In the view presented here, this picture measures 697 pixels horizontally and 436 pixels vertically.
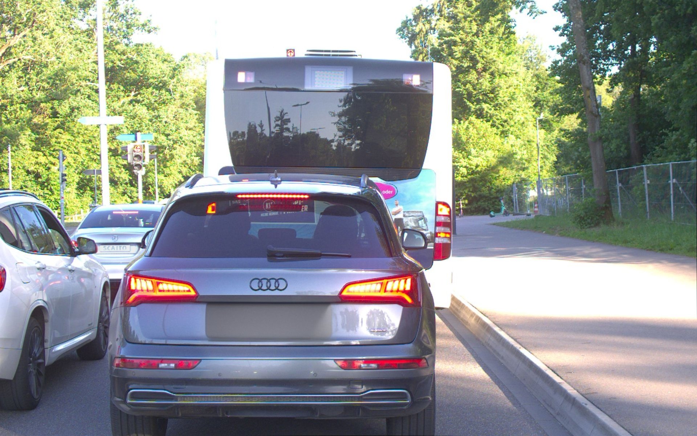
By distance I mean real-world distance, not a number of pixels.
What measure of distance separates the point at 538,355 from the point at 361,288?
4464 millimetres

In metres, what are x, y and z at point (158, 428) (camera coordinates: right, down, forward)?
(-1.00, 1.14, 6.64)

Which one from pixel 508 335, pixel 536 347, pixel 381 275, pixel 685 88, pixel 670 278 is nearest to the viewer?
pixel 381 275

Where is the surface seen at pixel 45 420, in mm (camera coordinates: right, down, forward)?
(-2027, 1385, 8380)

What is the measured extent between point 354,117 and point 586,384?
4371mm

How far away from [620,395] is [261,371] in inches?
120

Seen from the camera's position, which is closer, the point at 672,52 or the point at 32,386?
the point at 32,386

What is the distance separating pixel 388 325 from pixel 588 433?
1.96 m

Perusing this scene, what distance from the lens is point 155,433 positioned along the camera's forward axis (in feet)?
23.0

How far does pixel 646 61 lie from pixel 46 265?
3999cm

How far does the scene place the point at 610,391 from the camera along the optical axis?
862 centimetres

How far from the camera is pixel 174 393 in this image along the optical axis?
6.56m

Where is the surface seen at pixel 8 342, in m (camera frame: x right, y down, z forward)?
(-2.17, 0.83, 8.01)

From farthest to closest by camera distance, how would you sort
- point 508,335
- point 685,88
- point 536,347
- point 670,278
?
point 685,88
point 670,278
point 508,335
point 536,347

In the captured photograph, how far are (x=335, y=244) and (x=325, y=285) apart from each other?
23cm

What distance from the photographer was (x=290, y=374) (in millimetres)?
6495

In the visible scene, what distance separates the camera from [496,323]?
521 inches

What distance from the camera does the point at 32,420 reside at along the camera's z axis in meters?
8.37

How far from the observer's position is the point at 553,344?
11.2 m

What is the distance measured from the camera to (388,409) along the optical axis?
664 centimetres

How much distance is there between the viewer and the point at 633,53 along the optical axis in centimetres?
4770

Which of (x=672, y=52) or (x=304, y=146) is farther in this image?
(x=672, y=52)
